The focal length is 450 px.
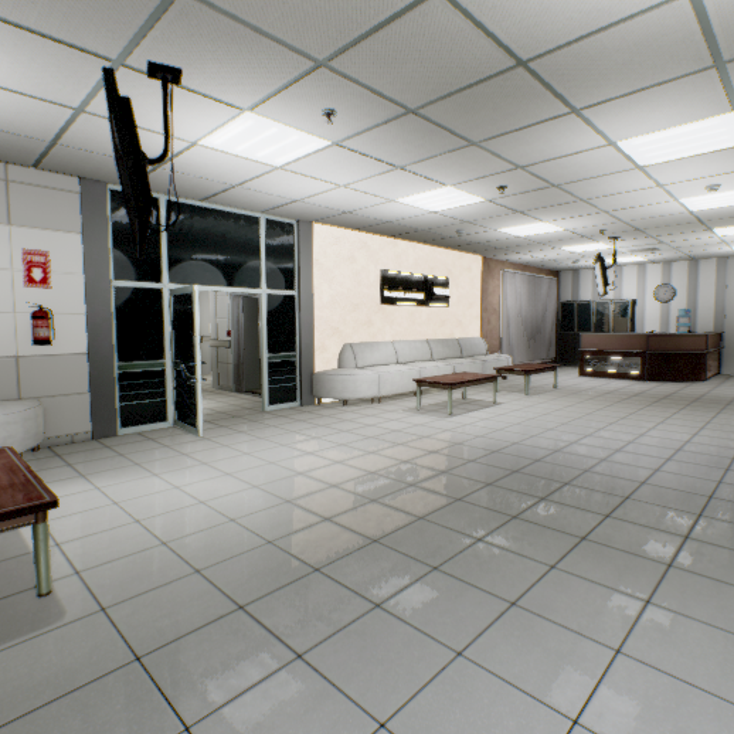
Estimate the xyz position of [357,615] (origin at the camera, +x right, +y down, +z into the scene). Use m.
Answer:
(-0.05, 1.25, 2.31)

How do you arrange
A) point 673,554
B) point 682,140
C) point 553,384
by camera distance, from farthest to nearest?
point 553,384 → point 682,140 → point 673,554

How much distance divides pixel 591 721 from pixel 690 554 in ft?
5.57

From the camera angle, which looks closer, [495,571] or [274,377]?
[495,571]

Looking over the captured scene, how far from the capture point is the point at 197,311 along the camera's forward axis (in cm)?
583

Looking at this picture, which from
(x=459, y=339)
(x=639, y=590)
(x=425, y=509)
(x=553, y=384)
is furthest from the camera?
(x=459, y=339)

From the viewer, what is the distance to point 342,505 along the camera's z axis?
12.2ft

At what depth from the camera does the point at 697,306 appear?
1306 cm

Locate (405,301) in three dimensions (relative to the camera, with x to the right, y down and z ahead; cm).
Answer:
(87, -147, 1000)

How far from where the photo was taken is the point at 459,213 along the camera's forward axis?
742 cm

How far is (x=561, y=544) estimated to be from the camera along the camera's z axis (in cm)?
301

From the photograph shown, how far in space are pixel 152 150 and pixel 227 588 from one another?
4.38 meters

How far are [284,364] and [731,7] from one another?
268 inches

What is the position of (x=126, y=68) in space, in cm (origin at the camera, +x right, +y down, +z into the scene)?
(-171, -213, 321)

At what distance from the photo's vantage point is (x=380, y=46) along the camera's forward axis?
293cm

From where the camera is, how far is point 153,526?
3.35 metres

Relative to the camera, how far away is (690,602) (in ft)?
7.81

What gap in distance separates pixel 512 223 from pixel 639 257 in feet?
21.7

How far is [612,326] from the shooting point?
46.6ft

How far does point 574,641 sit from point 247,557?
6.18 feet

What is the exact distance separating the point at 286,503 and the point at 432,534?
4.11 ft

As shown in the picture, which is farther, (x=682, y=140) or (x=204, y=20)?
(x=682, y=140)

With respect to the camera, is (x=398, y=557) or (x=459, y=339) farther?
(x=459, y=339)
